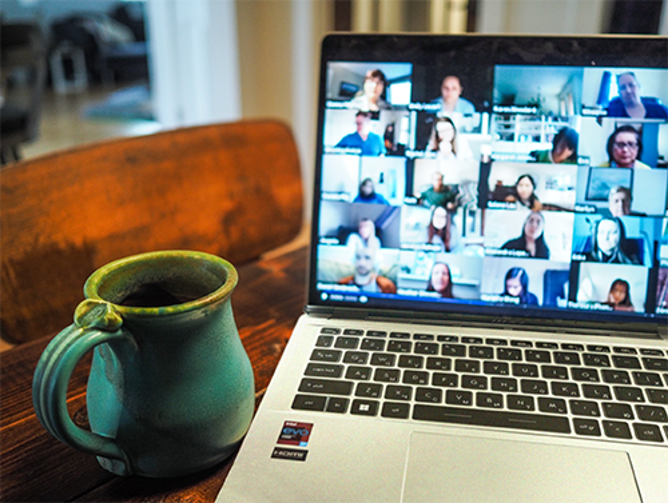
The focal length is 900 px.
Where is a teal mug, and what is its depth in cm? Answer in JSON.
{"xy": [152, 366], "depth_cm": 45.4}
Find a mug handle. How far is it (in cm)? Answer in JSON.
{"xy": [60, 372], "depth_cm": 42.1}
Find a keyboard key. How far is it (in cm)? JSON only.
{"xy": [490, 418], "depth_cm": 50.6}
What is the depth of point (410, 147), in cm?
60.4
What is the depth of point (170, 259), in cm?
50.4
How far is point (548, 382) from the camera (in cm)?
53.3
